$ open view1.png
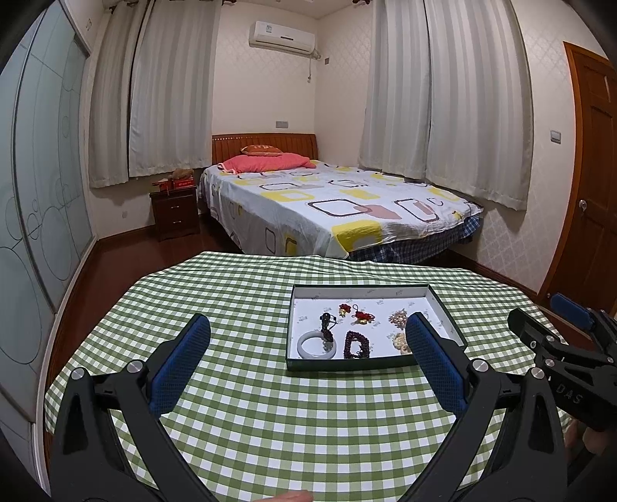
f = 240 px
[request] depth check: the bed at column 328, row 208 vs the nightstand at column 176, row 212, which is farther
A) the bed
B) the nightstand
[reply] B)
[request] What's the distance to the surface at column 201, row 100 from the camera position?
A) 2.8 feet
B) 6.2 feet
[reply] B)
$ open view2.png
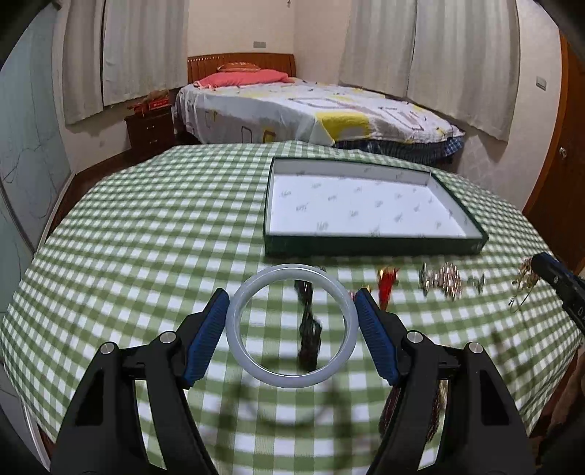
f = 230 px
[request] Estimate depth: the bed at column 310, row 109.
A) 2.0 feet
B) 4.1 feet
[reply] A)
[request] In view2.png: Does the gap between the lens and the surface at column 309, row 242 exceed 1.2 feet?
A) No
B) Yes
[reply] A)
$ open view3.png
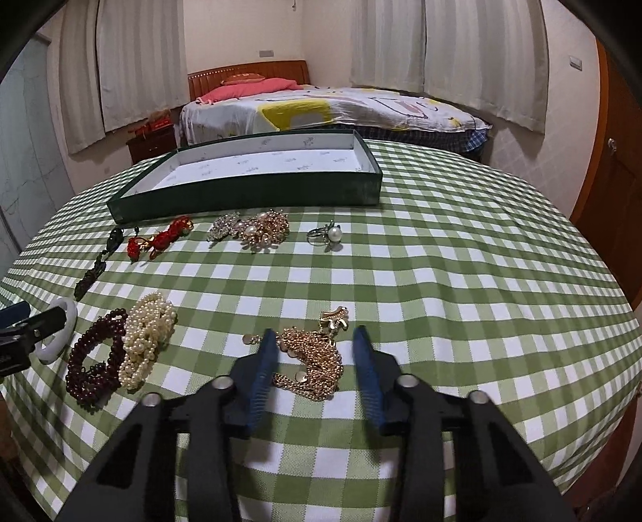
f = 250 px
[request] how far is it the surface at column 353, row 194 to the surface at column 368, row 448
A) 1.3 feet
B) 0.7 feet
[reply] B)
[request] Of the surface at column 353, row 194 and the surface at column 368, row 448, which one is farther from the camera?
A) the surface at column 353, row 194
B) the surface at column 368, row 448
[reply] A)
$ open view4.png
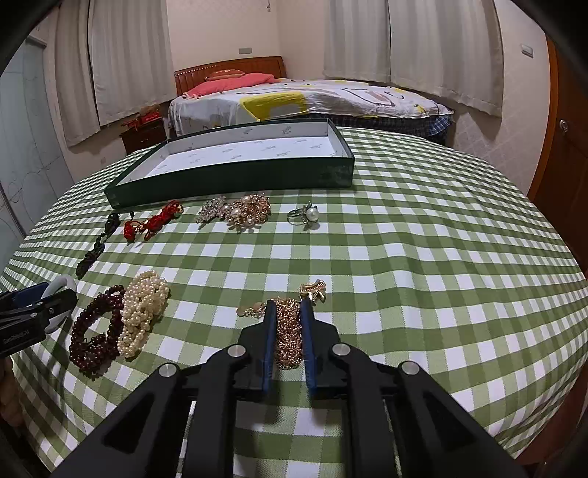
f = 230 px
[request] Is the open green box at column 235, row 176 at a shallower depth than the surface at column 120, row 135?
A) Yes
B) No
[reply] A)
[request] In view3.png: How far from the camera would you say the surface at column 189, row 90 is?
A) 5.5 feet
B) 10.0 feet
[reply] A)
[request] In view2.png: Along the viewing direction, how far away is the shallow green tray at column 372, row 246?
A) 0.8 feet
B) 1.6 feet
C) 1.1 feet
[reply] A)
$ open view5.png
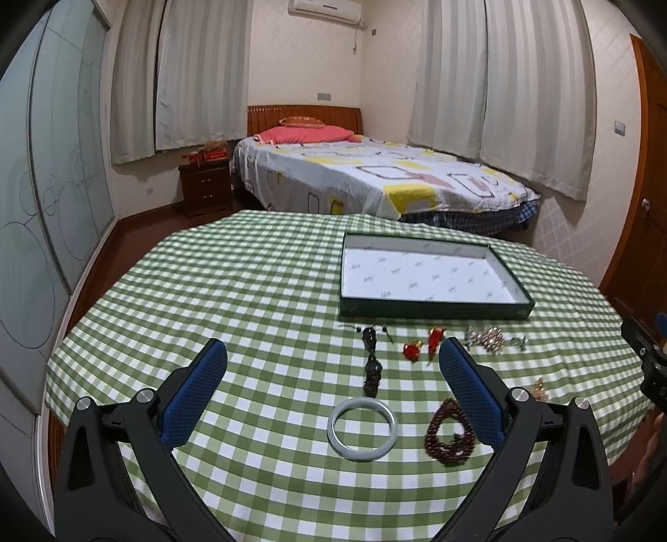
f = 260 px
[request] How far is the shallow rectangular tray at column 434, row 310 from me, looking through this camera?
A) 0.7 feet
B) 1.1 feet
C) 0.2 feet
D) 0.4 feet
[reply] B)
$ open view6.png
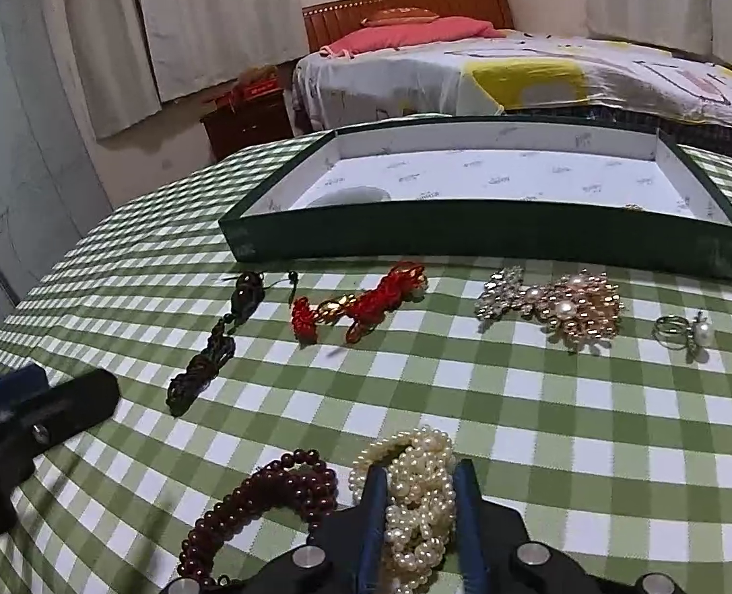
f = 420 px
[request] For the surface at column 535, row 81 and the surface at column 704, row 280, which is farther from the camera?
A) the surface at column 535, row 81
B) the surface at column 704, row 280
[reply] A)
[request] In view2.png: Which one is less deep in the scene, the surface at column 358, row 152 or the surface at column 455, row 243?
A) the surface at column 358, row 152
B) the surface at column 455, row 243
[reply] B)
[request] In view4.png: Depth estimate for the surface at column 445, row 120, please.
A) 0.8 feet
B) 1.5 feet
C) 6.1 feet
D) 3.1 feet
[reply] D)
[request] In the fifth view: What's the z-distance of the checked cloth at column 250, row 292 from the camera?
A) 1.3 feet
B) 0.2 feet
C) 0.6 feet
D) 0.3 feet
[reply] A)
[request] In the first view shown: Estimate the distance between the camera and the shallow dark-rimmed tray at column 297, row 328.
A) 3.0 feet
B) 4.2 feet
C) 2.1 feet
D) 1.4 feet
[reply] D)
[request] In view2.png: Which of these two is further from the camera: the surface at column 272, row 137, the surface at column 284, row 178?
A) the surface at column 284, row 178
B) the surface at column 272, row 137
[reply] B)
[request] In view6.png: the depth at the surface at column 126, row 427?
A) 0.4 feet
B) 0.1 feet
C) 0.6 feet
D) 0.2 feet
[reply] C)
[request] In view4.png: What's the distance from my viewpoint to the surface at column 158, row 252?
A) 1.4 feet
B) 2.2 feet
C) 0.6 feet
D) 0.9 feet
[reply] C)
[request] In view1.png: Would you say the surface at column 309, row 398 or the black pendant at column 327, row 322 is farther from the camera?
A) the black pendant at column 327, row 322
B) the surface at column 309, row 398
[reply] A)
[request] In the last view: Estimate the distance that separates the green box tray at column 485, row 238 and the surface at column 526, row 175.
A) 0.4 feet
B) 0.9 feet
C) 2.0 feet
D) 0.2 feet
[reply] A)
